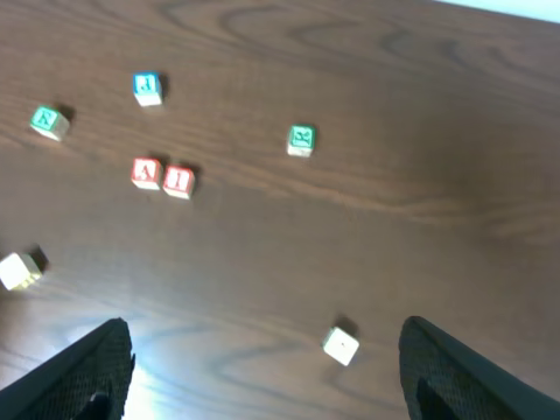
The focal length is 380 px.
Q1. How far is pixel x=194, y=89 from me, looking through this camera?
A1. 52.3 centimeters

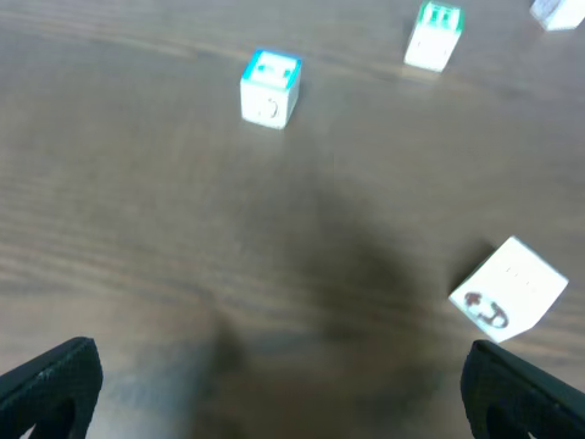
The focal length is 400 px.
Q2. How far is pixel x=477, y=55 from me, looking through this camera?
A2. 30.4 centimeters

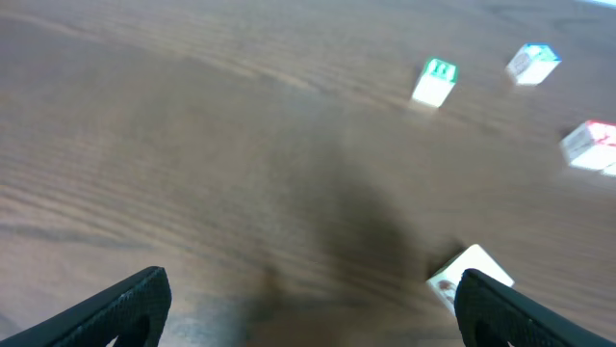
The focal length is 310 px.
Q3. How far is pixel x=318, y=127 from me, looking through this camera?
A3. 27.8 centimeters

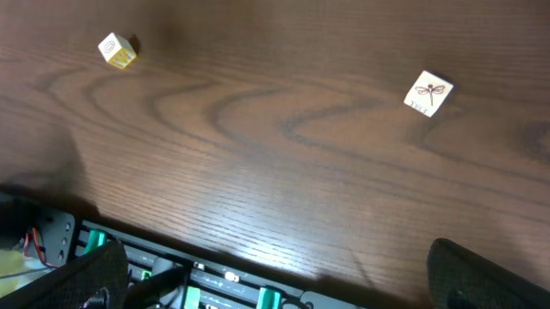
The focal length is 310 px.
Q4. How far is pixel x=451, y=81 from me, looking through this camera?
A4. 31.1 centimeters

